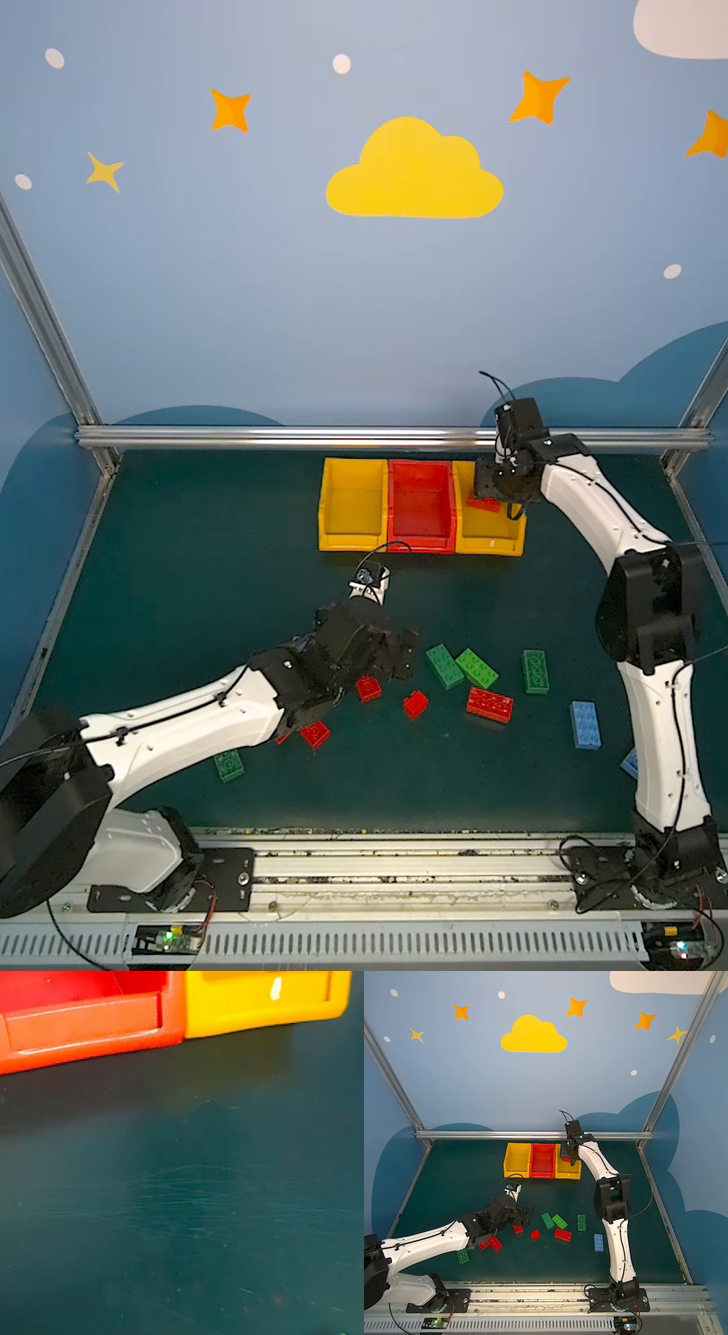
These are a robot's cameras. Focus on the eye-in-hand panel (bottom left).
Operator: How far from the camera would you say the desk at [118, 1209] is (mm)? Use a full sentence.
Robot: In this image, the depth of the desk at [118, 1209] is roughly 265 millimeters.
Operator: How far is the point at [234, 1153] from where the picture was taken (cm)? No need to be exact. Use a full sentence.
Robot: The point at [234, 1153] sits 31 centimeters from the camera.
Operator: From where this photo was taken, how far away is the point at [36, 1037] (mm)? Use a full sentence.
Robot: The camera is separated from the point at [36, 1037] by 259 millimeters.
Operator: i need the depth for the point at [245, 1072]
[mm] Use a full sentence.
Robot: The distance from the camera to the point at [245, 1072] is 344 millimeters.
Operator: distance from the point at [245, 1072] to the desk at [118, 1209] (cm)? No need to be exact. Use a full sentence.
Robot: The point at [245, 1072] and the desk at [118, 1209] are 14 centimeters apart.
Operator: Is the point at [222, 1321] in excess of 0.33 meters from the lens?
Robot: No
